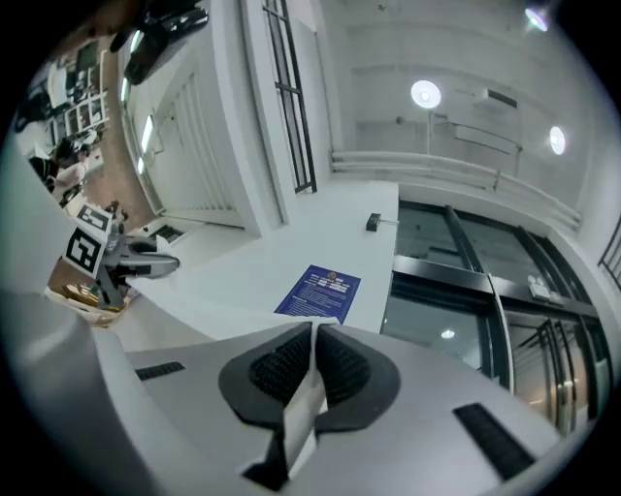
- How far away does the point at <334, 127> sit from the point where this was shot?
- 247.4 centimeters.
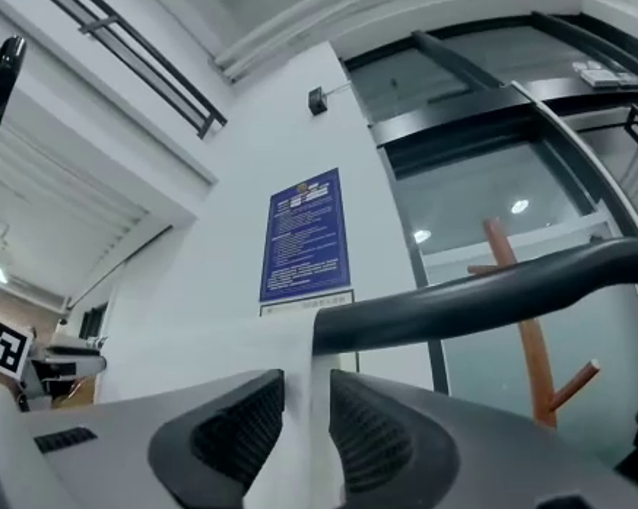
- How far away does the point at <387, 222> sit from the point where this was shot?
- 58.2 centimeters.
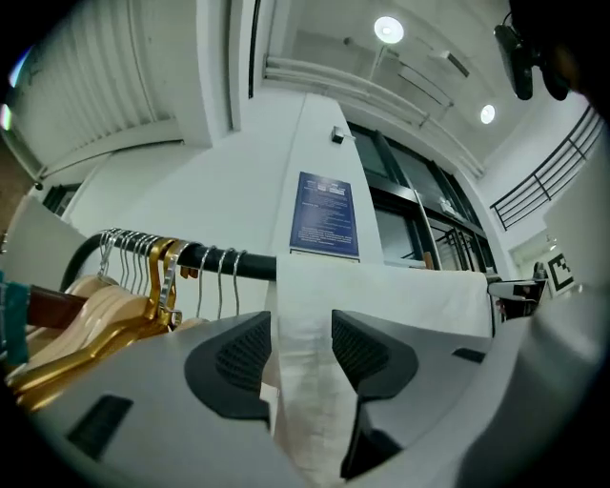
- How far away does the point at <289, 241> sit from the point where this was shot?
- 56.2 centimeters.
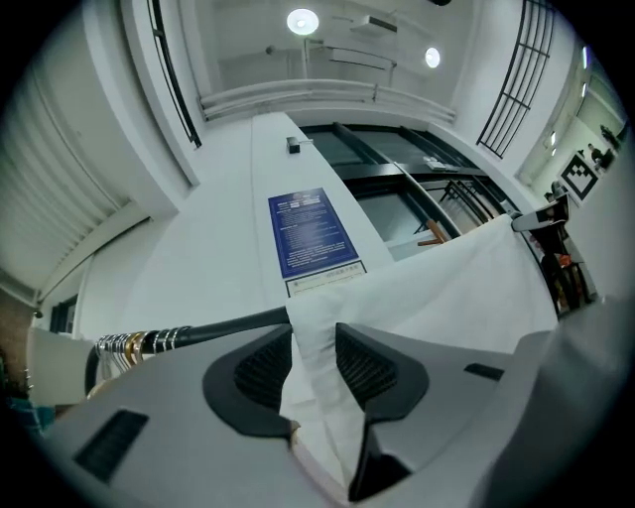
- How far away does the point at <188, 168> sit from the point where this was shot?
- 78.6 centimeters.
